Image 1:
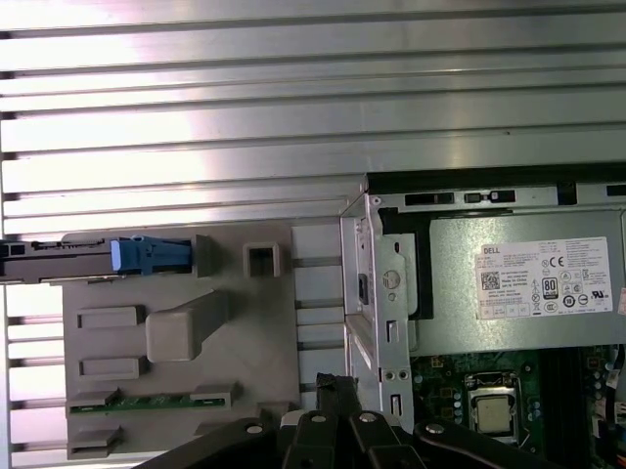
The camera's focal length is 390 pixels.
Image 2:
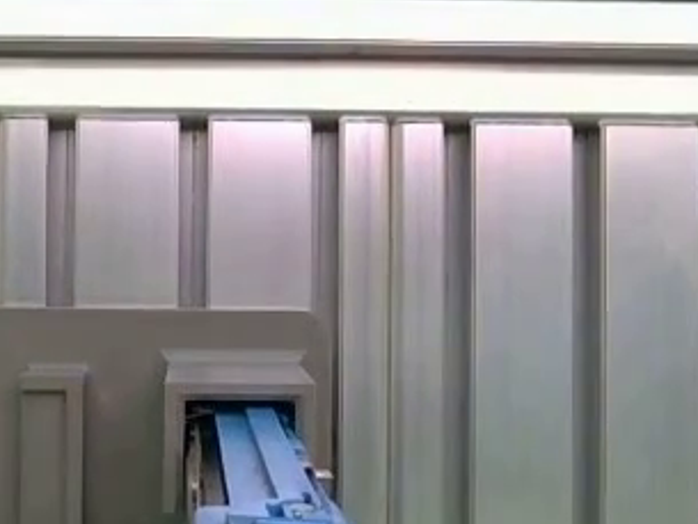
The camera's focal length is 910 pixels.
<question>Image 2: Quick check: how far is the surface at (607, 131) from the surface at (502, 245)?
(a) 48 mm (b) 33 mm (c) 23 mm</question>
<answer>(a) 48 mm</answer>
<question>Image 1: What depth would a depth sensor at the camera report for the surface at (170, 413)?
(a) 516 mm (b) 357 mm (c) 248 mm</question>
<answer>(b) 357 mm</answer>
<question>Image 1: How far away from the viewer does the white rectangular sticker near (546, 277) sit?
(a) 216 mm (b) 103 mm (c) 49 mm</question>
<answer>(a) 216 mm</answer>
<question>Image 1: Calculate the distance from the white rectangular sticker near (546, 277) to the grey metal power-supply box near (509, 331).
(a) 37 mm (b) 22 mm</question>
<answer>(a) 37 mm</answer>
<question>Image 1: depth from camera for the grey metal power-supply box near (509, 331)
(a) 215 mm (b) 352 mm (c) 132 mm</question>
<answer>(a) 215 mm</answer>
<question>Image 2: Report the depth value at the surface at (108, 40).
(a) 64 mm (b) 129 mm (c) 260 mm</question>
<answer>(c) 260 mm</answer>
